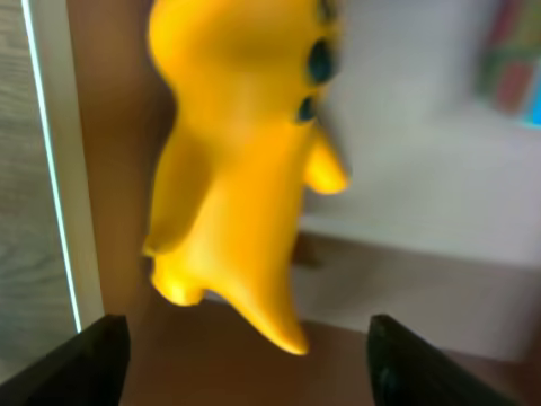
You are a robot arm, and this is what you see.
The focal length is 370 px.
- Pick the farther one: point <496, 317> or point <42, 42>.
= point <496, 317>
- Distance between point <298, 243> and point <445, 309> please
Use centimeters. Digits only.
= 8
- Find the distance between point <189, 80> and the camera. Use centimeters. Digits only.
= 11
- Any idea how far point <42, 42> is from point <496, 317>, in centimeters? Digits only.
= 22
